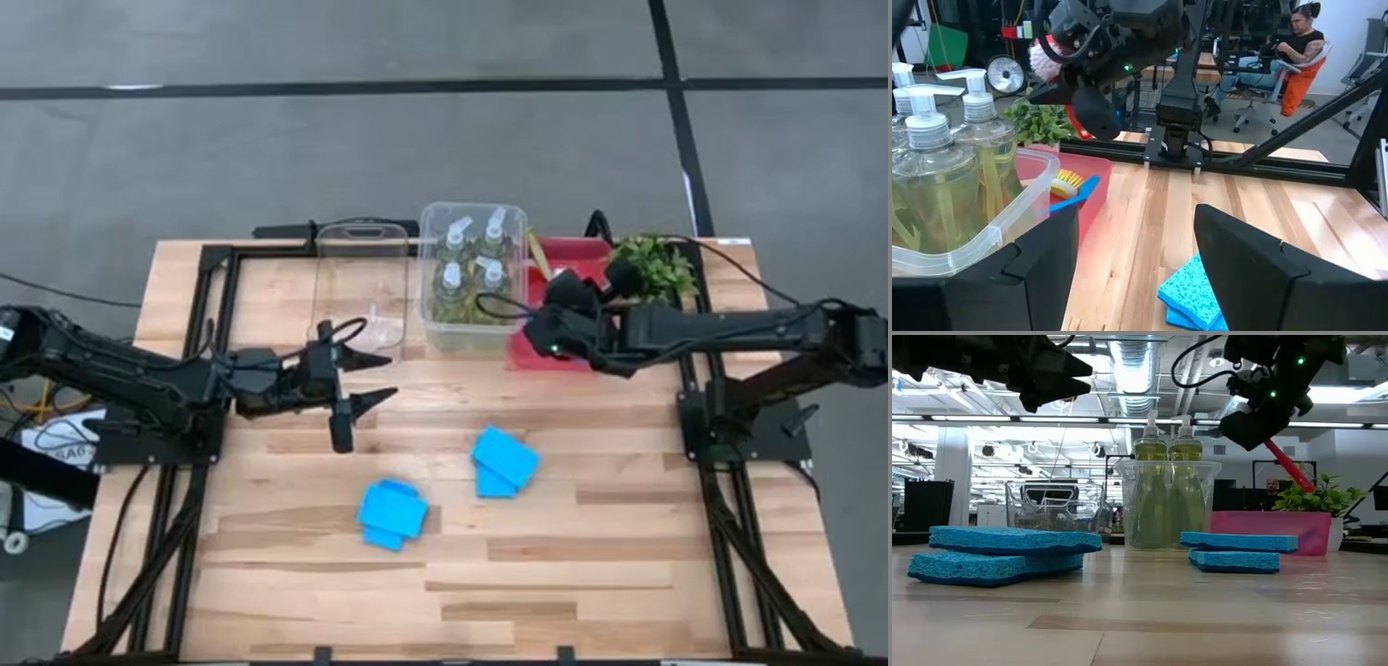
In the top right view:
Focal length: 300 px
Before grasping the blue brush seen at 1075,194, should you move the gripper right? no
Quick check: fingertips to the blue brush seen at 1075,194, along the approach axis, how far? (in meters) 0.368 meters
